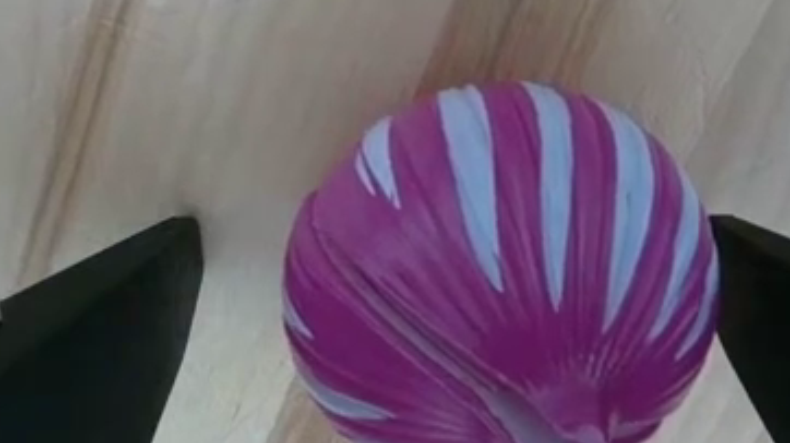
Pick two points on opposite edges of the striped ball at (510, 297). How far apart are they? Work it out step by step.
Actual size ≈ 4.8 cm
Edges: (351, 154), (656, 428)
Size in pixels = sqrt((656 - 351)^2 + (428 - 154)^2) = 410 px
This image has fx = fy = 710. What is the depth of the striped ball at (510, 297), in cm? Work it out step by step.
Depth = focal length * actual size / size in pixels = 710 * 4.8 / 410 = 8.3 cm
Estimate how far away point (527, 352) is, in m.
0.076
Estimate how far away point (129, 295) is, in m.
0.084
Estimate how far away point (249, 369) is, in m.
0.122
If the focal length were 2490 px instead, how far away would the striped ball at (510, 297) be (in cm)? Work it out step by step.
Depth = focal length * actual size / size in pixels = 2490 * 4.8 / 410 = 29.2 cm
